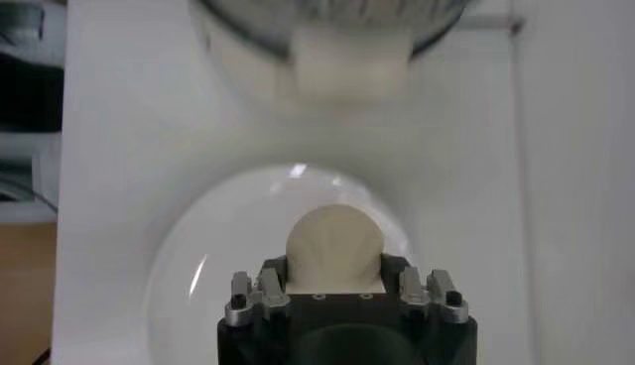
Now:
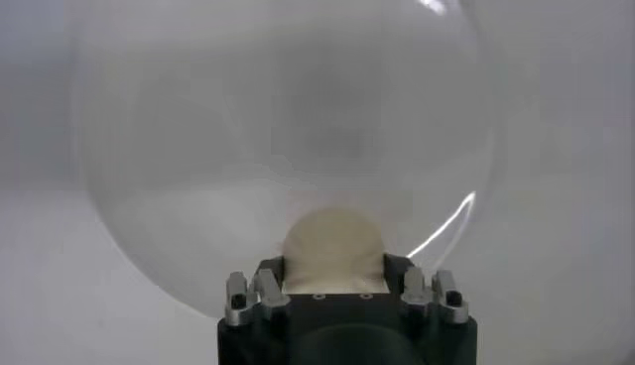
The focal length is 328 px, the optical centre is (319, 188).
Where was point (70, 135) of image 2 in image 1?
[138, 299]
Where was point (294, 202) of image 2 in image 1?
hidden
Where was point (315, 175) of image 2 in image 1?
hidden
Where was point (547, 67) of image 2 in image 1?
[463, 257]
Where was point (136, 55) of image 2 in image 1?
[190, 252]
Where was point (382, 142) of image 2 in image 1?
hidden
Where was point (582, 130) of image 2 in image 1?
[490, 300]
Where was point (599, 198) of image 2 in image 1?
[505, 350]
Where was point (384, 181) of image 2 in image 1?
hidden
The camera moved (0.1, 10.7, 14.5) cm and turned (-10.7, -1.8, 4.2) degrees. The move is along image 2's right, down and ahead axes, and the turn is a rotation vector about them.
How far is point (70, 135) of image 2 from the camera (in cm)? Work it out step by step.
Same point in image 1: (138, 299)
Lens distortion: small
Without the rotation = (138, 299) rotated by (10.7, 1.8, -4.2) degrees = (165, 245)
Disparity in y = 245 - 135 = 110 px
Pixels from centre = 245 - 188 = 57 px
Depth = (focal length · move down - pixels from centre · move ahead) / disparity = (328 · 10.7 - 57 · 14.5) / 110 = (3509.6 - 826.5) / 110 = 2683.1 / 110 = 24.4 cm
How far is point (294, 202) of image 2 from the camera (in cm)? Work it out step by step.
Same point in image 1: hidden, so can't triangulate
Depth by eye ≈ 26.8 cm
